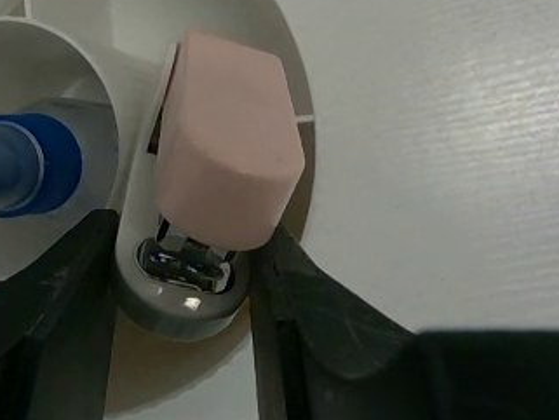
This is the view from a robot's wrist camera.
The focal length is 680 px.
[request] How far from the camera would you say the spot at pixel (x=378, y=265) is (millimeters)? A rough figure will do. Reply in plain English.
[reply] The estimated depth of the spot at pixel (x=378, y=265) from the camera is 260 mm.
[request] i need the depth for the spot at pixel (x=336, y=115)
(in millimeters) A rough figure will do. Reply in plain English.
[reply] The camera depth at the spot at pixel (x=336, y=115) is 255 mm.
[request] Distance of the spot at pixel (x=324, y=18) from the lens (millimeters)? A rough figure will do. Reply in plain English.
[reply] Relative to the camera, the spot at pixel (x=324, y=18) sits at a depth of 251 mm.
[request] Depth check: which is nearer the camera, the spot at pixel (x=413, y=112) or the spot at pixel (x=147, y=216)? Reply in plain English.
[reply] In the depth comparison of the spot at pixel (x=413, y=112) and the spot at pixel (x=147, y=216), the closer one is the spot at pixel (x=147, y=216).
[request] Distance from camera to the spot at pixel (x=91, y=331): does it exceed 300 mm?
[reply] no
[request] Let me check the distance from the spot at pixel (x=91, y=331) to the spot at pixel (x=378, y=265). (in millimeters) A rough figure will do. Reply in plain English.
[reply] The vector from the spot at pixel (x=91, y=331) to the spot at pixel (x=378, y=265) has a length of 156 mm.
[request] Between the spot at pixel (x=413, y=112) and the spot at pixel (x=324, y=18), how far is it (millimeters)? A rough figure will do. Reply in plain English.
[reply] The segment joining the spot at pixel (x=324, y=18) and the spot at pixel (x=413, y=112) has a length of 48 mm.
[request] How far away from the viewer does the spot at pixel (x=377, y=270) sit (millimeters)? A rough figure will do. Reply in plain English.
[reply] The spot at pixel (x=377, y=270) lies at roughly 261 mm from the camera.
